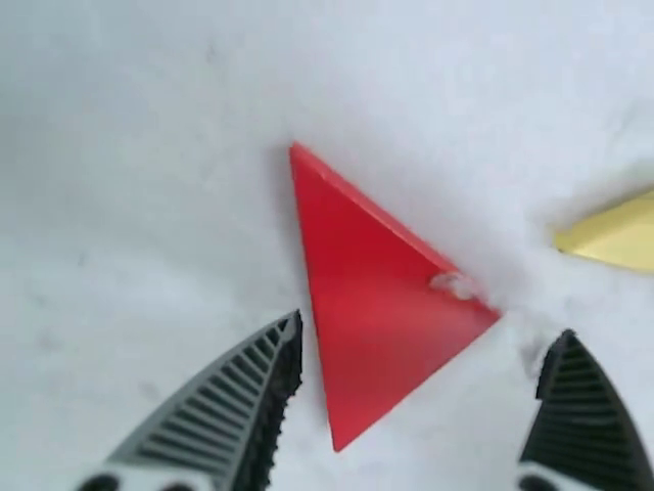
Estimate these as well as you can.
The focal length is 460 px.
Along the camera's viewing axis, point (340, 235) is 0.11 m out.
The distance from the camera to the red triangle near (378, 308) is 0.12 m.
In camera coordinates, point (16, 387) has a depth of 0.14 m.
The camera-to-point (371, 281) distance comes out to 0.11 m.
